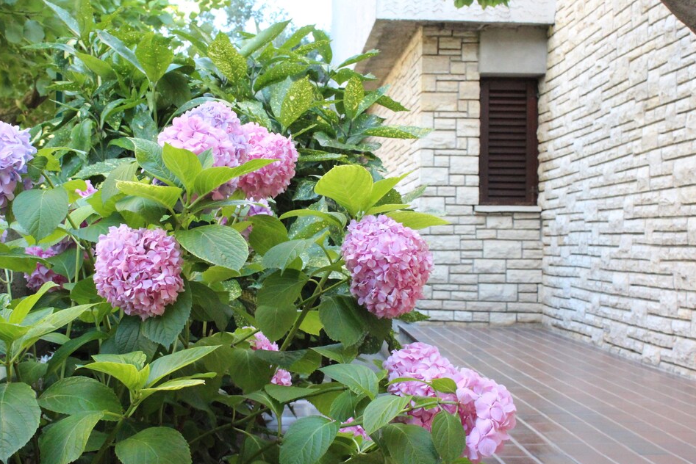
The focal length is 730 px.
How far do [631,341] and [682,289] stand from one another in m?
0.91

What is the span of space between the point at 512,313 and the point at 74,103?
7.02 metres

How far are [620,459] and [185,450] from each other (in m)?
3.18

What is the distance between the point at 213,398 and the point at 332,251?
1.03ft

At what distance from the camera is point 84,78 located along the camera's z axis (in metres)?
1.67

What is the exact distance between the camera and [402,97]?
929 centimetres

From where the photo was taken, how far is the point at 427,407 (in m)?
1.06

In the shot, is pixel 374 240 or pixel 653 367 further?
pixel 653 367

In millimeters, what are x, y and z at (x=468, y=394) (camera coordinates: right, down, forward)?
(171, 232, 1057)

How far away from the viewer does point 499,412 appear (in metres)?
1.05

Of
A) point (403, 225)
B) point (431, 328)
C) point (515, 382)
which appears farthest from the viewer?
point (431, 328)

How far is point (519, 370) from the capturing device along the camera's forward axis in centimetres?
562

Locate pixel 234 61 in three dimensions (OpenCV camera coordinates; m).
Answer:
(-0.26, -0.39, 1.68)

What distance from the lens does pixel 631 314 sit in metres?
6.21

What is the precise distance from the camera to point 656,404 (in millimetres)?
4649

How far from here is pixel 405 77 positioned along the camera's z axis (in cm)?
907

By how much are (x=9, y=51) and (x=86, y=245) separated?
297 centimetres

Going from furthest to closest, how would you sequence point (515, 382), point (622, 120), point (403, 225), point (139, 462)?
point (622, 120), point (515, 382), point (403, 225), point (139, 462)

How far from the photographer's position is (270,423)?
249 centimetres

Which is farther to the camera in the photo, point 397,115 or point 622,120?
point 397,115

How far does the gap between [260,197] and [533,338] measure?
6.66 meters

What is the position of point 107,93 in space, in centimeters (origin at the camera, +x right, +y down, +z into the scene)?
(-56, -32, 168)

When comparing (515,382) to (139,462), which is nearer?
(139,462)
